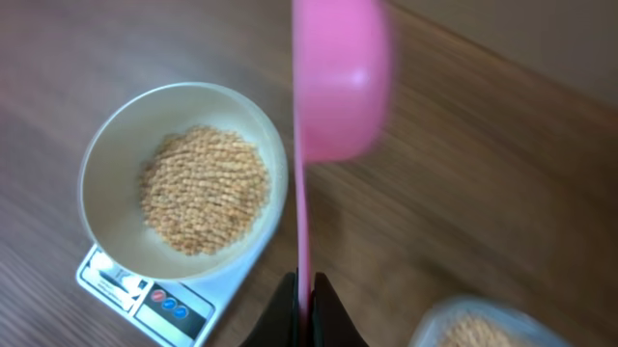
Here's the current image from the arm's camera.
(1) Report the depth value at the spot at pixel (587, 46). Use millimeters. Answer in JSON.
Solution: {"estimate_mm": 391}
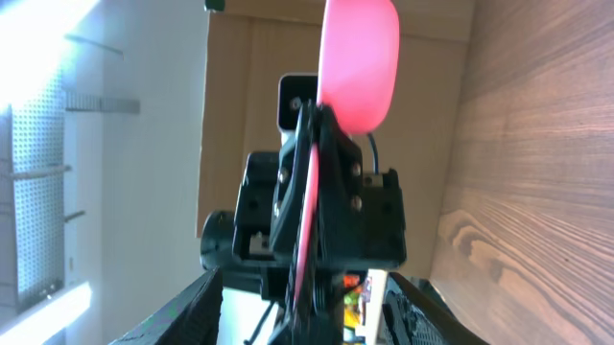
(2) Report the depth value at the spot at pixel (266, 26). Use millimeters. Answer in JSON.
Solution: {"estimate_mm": 856}
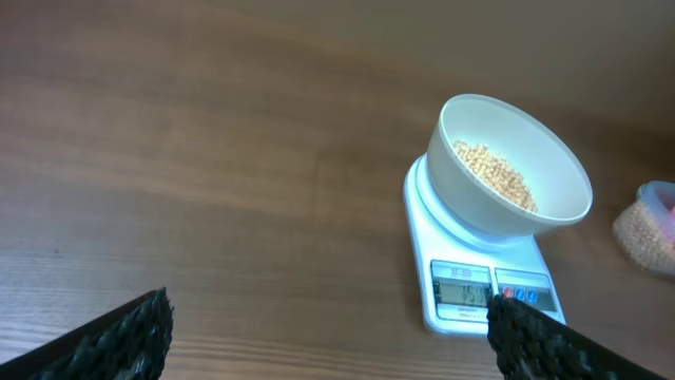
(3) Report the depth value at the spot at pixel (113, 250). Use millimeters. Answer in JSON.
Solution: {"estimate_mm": 266}
